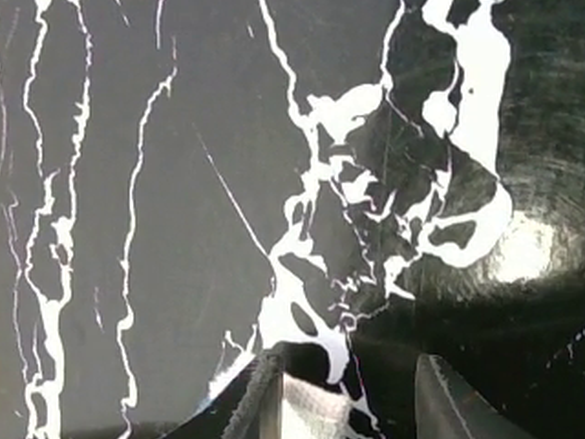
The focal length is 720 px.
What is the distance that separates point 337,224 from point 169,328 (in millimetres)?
66

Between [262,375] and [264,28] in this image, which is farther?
[264,28]

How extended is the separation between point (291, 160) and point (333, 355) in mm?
47

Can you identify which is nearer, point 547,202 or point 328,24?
point 547,202

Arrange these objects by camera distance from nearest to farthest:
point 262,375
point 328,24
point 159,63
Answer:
point 262,375 < point 328,24 < point 159,63

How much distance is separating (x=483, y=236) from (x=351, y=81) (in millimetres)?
45

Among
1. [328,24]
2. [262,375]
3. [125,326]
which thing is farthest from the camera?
[125,326]

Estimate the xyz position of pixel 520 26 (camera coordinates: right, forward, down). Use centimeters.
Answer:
(4.3, 13.3, -3.6)

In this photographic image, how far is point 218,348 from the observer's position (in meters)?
0.191

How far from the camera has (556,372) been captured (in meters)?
0.134

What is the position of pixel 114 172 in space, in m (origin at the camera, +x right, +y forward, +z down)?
(-0.050, 0.210, -0.013)

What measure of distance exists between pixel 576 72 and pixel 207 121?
3.65 inches

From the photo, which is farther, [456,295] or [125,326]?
[125,326]

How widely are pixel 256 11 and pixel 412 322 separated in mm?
81

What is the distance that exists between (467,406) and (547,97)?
6.1 cm

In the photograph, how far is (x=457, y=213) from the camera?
0.144m

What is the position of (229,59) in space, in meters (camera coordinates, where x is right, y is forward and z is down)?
(-0.015, 0.179, -0.038)

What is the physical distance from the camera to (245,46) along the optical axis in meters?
0.175

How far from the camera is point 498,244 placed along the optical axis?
5.48 inches

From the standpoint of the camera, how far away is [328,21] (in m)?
0.160

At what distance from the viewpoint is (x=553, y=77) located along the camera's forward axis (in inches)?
5.12

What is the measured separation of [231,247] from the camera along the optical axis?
0.605 ft

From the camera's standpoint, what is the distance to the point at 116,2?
20.3cm
